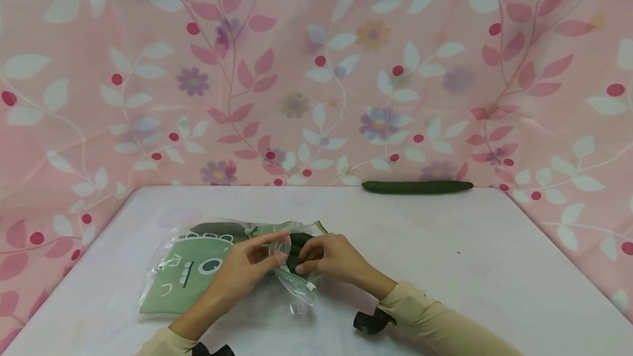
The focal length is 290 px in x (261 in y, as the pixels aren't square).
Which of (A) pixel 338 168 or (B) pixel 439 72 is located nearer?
(B) pixel 439 72

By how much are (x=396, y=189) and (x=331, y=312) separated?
0.410m

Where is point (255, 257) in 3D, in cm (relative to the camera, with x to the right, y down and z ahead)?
(-10.1, 14.6, 47.8)

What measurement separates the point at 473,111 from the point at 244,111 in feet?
1.786

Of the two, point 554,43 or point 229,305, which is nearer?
point 229,305

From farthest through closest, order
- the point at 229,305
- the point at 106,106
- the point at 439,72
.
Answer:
the point at 439,72 → the point at 106,106 → the point at 229,305

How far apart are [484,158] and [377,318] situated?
0.560 metres

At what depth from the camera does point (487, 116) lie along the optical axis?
27.66 inches

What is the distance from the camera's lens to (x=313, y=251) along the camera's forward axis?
537 mm

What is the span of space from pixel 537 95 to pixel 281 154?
595 mm

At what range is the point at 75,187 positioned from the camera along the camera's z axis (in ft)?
1.654

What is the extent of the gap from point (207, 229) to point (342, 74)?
471 millimetres

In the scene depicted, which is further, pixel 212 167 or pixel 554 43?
pixel 212 167

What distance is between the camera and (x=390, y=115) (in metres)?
0.688

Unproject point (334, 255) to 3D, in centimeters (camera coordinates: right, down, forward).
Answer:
(2.8, 14.0, 47.5)

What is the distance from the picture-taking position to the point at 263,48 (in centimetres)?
54.7

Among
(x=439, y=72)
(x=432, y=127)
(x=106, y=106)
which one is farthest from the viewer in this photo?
(x=432, y=127)

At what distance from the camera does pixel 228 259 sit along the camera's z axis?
0.427 m

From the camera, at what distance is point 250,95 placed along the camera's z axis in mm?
615

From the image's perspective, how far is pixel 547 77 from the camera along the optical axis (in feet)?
1.996

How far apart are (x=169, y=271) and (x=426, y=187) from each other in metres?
0.655

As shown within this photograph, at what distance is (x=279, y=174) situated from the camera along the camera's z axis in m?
0.776

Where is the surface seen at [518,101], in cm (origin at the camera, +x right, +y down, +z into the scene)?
(45.8, -19.3, 65.9)
